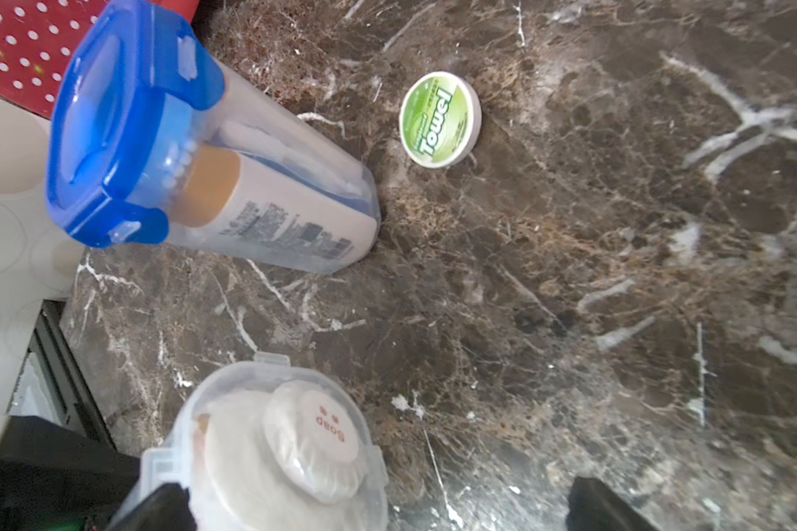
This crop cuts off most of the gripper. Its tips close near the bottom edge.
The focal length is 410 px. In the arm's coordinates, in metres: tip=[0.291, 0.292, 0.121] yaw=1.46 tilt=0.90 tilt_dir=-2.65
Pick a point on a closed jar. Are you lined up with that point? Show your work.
Closed jar: pixel (192, 175)
Where the gripper would land if it went straight down: (523, 444)
Offset right in the picture ≈ -0.078 m
Offset up in the picture ≈ 0.095 m
Picture right, in the arm's axes = (cos(yaw), sin(yaw)) = (cos(1.46), sin(1.46)) = (0.111, 0.994)
Picture up, in the arm's axes = (-sin(yaw), cos(yaw)) = (-0.994, 0.111)
Move = offset right × picture right + offset up × picture up = -0.078 × (0.111, 0.994) + 0.095 × (-0.994, 0.111) = (-0.103, -0.067) m
Goal = tip + move = (0.291, 0.292) + (-0.103, -0.067) = (0.188, 0.225) m
Distance to move = √((-0.103)² + (-0.067)²) = 0.123 m
Lined up (within 0.02 m)? 0.123 ≥ 0.02, so no
